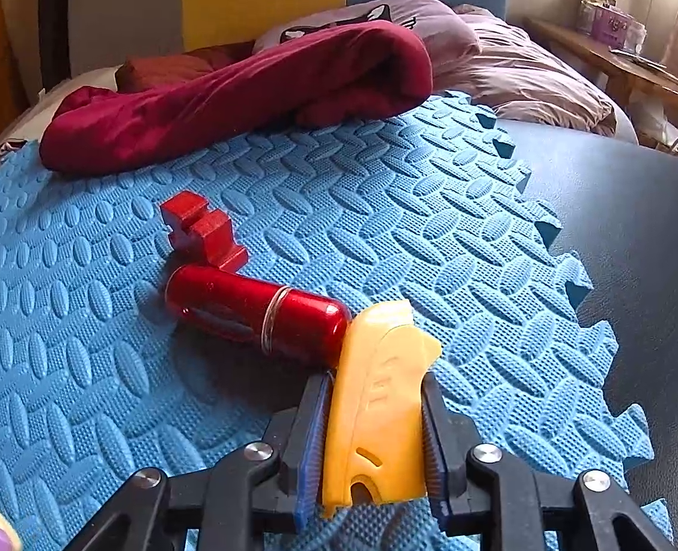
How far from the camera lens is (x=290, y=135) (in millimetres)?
250

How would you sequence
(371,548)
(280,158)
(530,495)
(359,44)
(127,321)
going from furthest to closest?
(280,158) → (359,44) → (127,321) → (371,548) → (530,495)

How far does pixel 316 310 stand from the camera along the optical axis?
0.390 feet

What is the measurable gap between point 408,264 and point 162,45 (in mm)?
880

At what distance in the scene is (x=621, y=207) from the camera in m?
0.207

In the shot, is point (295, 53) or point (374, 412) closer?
point (374, 412)

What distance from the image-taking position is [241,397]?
0.413 feet

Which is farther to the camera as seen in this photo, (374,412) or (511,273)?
(511,273)

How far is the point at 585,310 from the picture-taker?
0.484 feet

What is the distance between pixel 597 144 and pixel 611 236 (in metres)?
0.162

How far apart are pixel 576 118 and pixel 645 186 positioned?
0.489 feet

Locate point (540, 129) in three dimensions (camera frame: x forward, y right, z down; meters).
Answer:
(0.292, 0.188, -0.140)

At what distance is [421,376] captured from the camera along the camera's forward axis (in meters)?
0.104

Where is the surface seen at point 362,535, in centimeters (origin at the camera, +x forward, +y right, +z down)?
(9.3, 0.5, 8.0)

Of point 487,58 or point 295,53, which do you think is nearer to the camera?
point 295,53

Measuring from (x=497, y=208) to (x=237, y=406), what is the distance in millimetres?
168

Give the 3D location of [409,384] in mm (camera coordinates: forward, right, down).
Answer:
(102, 20, 32)

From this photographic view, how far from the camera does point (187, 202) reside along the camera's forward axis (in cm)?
15.0

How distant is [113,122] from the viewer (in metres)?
0.225

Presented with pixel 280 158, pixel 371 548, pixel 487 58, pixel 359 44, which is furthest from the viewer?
pixel 487 58

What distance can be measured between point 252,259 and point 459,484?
0.132 m

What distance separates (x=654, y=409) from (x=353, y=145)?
23.4cm

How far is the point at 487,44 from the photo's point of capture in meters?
0.424
